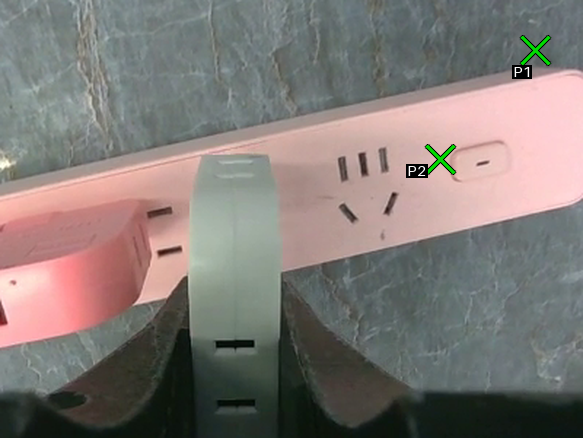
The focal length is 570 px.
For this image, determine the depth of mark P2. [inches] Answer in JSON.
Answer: {"result_in": 7.0}
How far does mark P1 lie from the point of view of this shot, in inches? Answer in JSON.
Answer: {"result_in": 7.9}
